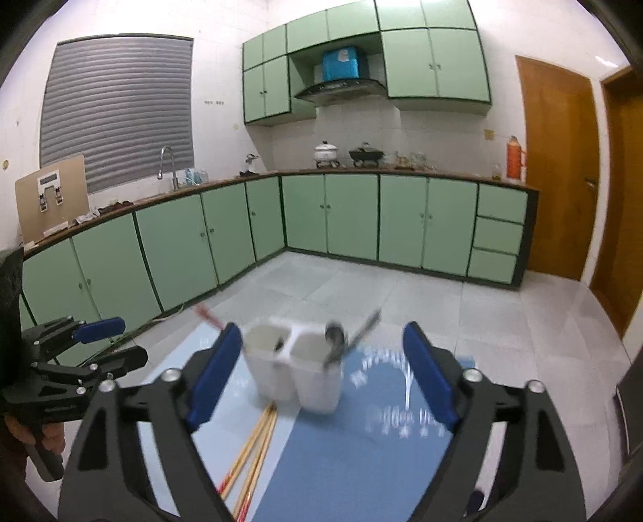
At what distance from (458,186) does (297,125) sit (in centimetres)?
187.1

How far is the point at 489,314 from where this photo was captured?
1.282 metres

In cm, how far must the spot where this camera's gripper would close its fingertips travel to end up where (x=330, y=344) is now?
22.4

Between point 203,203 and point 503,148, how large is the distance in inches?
95.79

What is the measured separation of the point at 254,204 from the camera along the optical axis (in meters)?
1.968

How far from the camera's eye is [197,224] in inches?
59.41

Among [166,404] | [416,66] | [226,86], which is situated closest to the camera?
[166,404]

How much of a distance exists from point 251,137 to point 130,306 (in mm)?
2134

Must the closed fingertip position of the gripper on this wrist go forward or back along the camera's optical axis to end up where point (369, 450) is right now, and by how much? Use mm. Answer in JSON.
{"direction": "forward", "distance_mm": 141}

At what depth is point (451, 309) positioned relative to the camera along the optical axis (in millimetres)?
1379

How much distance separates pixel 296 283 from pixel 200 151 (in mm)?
1531

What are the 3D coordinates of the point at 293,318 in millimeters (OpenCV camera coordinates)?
(-171, 329, 1437)

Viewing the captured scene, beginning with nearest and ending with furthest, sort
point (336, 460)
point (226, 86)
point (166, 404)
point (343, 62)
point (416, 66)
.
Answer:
point (166, 404) < point (336, 460) < point (416, 66) < point (343, 62) < point (226, 86)

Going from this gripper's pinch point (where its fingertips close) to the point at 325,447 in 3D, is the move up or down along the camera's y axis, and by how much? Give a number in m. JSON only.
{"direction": "down", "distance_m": 0.228}

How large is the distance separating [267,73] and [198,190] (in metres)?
1.506

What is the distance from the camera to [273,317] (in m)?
1.447

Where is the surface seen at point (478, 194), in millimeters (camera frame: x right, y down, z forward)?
(1054, -464, 1385)

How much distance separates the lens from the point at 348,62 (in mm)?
1635

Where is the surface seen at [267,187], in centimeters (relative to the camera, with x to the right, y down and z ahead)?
(-48.7, -67.2, 208.3)

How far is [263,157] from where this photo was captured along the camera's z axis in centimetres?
262.9

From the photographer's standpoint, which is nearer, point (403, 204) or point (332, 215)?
point (403, 204)

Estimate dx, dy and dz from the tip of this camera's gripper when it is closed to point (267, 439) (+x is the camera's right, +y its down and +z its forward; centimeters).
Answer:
(-8.3, 22.4, 15.9)

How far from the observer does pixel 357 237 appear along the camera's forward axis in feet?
6.611

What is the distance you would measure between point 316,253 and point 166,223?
136.6 cm

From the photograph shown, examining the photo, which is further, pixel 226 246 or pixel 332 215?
pixel 332 215

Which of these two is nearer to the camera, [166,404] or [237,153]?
[166,404]

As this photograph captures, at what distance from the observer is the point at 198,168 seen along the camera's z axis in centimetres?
196.6
